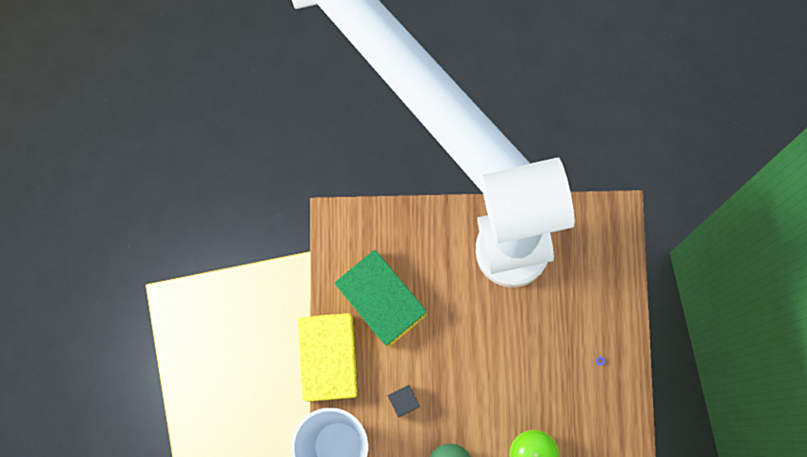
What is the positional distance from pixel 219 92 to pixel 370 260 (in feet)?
3.66

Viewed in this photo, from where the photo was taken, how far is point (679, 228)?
2392 mm

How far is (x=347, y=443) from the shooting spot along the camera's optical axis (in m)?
1.48

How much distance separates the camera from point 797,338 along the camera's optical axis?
5.368ft

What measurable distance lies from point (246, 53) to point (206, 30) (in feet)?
0.33

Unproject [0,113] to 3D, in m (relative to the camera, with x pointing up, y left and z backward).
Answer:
(0.245, 0.862, -2.512)

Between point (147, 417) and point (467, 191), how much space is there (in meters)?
0.80

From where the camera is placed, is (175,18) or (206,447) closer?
(206,447)

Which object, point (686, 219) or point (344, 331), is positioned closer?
point (344, 331)

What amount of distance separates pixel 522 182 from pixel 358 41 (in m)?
0.28

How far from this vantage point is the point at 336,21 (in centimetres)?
133.2

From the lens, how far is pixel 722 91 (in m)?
2.44

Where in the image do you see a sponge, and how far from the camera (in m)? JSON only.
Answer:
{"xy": [381, 298], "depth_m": 1.478}

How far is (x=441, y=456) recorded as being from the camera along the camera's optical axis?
142.4 centimetres

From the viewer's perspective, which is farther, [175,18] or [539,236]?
[175,18]

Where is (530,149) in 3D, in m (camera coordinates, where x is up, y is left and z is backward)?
(0.163, -0.264, -2.437)

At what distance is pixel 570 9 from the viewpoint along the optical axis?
248.6 cm

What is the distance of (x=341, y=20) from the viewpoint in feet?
4.33
